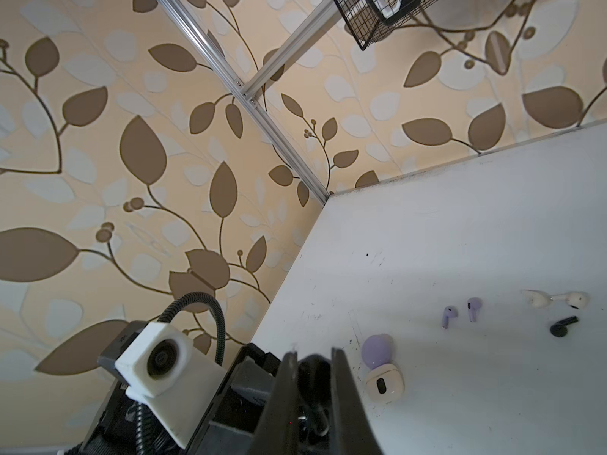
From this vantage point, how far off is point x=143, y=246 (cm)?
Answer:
61.2cm
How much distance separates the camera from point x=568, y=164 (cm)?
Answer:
40.6cm
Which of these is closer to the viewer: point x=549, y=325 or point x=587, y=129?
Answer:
point x=549, y=325
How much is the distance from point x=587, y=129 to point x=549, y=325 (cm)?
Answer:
35.6cm
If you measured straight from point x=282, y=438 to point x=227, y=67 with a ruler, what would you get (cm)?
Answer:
88.3cm
